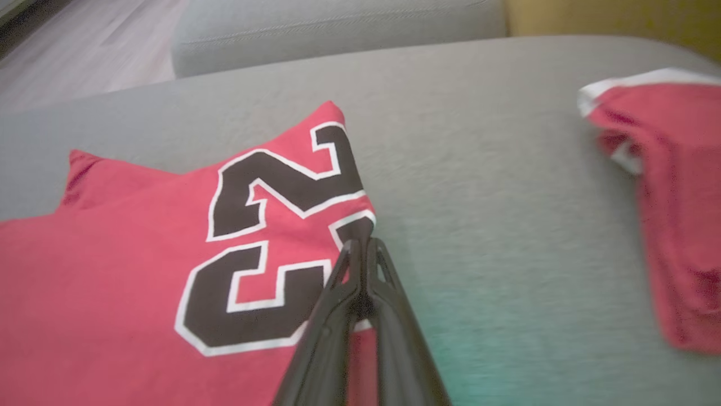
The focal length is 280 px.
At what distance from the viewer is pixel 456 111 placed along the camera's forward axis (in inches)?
8.04

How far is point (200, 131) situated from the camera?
22.7 centimetres

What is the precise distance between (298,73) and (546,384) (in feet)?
0.948

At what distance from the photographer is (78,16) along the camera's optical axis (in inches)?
66.98

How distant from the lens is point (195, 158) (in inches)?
8.16

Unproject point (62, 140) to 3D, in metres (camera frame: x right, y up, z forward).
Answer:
(-0.291, 0.083, 0.256)

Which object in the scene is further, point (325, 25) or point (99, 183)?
point (325, 25)

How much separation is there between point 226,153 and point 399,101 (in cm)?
13.8

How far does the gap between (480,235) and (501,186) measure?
37 mm

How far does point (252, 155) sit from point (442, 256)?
128 mm

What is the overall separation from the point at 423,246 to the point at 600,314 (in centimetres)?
8.6

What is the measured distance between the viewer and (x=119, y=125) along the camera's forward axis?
0.830ft

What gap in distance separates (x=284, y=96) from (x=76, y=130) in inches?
8.56

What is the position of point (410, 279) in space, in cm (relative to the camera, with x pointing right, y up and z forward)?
(2.5, -2.8, 14.1)

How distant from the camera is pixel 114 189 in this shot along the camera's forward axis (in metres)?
0.192

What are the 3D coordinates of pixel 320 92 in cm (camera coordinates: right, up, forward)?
(-3.5, 11.4, 23.8)

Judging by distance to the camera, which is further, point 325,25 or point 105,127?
point 325,25

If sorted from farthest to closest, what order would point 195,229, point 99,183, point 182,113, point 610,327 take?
point 182,113 → point 99,183 → point 195,229 → point 610,327

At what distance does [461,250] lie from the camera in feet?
0.479

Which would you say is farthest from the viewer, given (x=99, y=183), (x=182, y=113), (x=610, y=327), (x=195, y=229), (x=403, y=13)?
(x=403, y=13)

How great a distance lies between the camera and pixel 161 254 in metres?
0.159

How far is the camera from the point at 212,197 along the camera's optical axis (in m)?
0.171

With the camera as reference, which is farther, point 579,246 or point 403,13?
point 403,13
